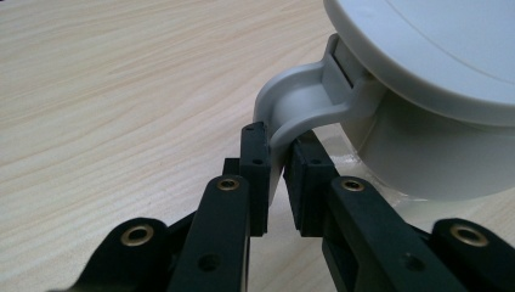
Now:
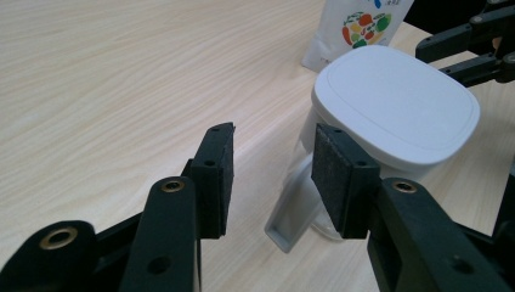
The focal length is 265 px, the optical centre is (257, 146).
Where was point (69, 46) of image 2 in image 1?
[235, 14]
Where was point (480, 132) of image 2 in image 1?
out of view
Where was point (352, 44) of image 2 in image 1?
out of view
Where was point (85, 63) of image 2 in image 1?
[254, 36]
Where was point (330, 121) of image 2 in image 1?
moved
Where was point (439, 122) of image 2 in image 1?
out of view
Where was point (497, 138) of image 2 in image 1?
out of view
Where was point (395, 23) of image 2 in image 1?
out of view
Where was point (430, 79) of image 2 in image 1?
out of view
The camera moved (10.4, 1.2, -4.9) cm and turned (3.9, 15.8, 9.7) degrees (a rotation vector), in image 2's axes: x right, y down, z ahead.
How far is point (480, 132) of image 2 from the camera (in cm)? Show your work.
Match in image 1: out of view, so can't triangulate
Estimated depth: about 30.6 cm
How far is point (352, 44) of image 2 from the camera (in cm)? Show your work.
Match in image 1: out of view, so can't triangulate
Estimated depth: about 29.2 cm
